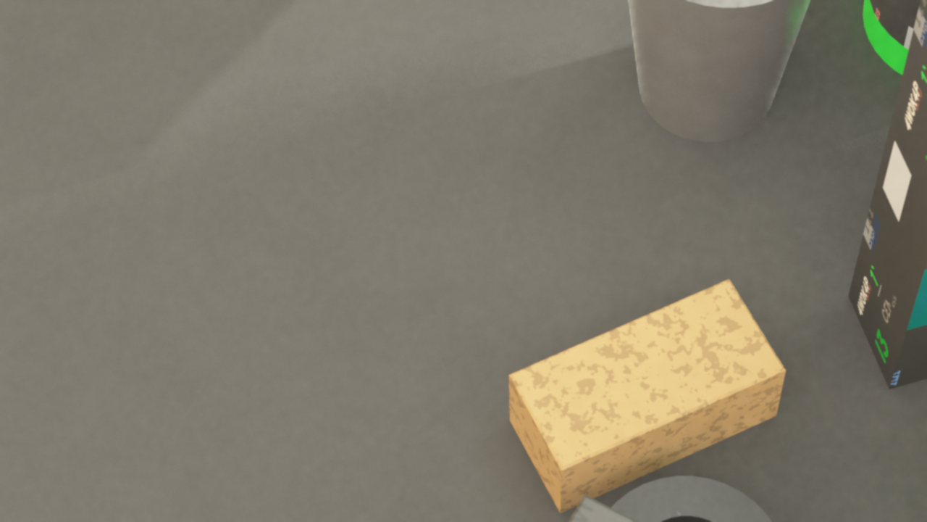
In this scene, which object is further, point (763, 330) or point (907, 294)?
point (763, 330)

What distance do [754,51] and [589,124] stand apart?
7.8 centimetres

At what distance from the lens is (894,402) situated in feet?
2.36

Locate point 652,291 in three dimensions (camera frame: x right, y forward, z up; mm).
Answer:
(61, 742, -10)

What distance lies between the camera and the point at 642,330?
2.290ft

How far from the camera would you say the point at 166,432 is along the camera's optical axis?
0.72m

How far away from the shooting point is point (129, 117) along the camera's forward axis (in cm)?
78.0

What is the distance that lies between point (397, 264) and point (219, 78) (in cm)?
9.7

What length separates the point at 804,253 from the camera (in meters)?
0.75

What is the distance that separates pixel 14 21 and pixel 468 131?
165 millimetres

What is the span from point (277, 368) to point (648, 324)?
0.12 m

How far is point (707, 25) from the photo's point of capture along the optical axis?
0.70 meters

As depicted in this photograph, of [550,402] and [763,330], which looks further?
[763,330]

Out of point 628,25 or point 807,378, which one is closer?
point 807,378

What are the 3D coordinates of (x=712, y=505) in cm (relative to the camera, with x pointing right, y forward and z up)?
(7.4, 68.3, -7.2)

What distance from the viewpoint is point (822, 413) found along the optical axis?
718 mm

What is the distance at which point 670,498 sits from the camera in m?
0.68
